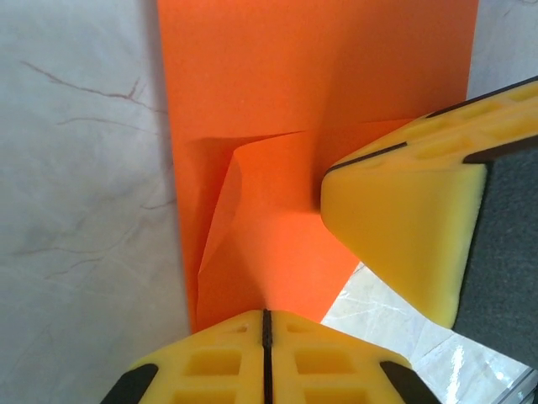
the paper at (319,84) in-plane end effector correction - 0.013 m to the right; 0.063 m up
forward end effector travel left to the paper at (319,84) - 0.018 m
